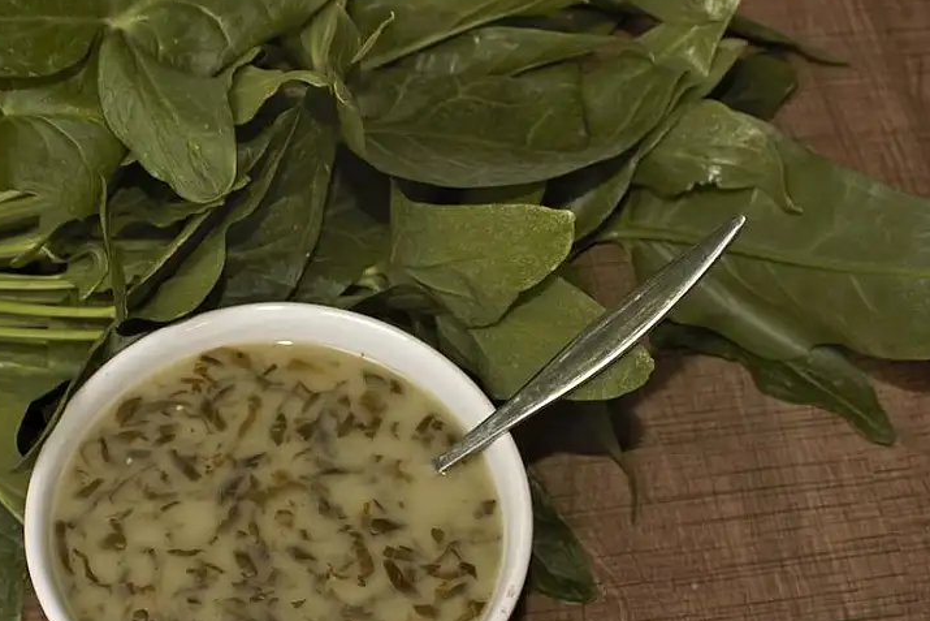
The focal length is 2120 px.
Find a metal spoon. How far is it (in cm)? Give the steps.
Pixel: (598, 343)
Edge pixels: (440, 473), (743, 224)
Size in the image = √((743 - 440)² + (473 - 224)²) = 392 px
Actual size ≈ 11.0 cm
Distance from the camera = focal length × actual size / size in the image = 2120 × 11.0 / 392 = 59.5 cm
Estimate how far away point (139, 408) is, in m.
0.59
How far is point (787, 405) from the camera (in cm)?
66.7
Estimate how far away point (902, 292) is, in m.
0.63
